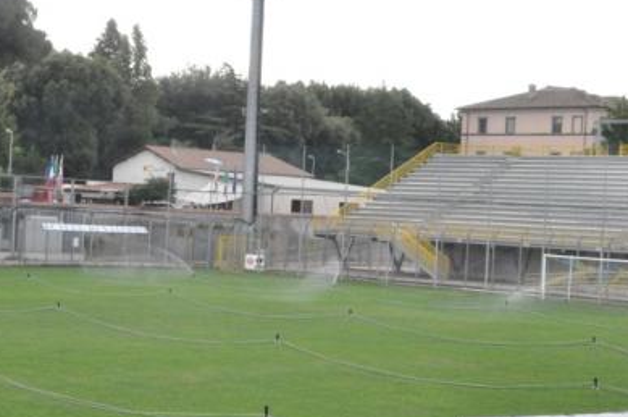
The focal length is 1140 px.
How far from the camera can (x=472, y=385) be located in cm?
1680

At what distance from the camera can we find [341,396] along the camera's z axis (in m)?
15.5

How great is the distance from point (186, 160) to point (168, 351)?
171ft

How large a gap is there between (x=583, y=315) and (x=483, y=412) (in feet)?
56.6

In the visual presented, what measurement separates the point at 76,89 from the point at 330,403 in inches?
2573

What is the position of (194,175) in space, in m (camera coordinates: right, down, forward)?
(-7.32, -2.03, 69.52)

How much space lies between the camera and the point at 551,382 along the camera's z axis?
1748 cm

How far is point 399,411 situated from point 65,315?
457 inches

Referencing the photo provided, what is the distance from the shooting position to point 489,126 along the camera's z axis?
77788 mm

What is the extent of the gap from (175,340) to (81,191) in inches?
1750

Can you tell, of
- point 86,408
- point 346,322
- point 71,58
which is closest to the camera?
point 86,408

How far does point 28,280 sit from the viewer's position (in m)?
34.7

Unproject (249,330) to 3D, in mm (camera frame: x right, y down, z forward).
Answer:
(-1300, 2450, 22895)

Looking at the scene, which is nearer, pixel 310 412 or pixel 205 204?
pixel 310 412

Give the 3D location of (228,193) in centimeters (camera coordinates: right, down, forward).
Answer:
(-482, -86, 6391)

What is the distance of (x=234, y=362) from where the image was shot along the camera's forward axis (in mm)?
18175

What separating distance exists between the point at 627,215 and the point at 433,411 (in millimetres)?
29229

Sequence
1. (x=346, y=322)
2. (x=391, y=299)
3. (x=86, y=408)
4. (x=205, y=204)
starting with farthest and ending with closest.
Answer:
(x=205, y=204), (x=391, y=299), (x=346, y=322), (x=86, y=408)

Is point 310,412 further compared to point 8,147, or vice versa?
point 8,147

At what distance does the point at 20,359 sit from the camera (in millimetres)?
17402

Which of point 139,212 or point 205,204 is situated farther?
point 205,204

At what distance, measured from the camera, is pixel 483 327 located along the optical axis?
26.3m

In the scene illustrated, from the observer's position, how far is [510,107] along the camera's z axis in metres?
76.2
